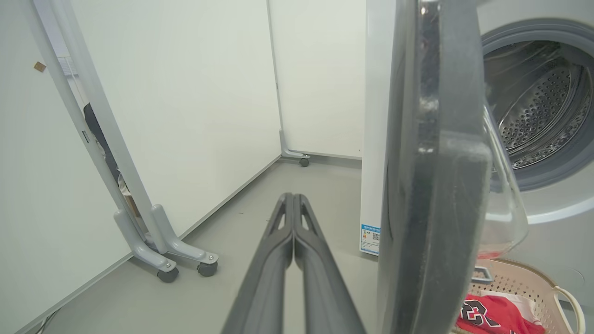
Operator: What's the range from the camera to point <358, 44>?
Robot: Around 94.7 centimetres.
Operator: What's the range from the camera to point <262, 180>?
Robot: Around 129.7 centimetres.
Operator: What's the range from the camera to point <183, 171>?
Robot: Around 81.1 centimetres.
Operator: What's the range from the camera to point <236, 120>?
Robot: Around 100.0 centimetres.
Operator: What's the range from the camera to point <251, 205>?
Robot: Around 108.5 centimetres.
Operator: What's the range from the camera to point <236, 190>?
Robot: Around 107.3 centimetres.
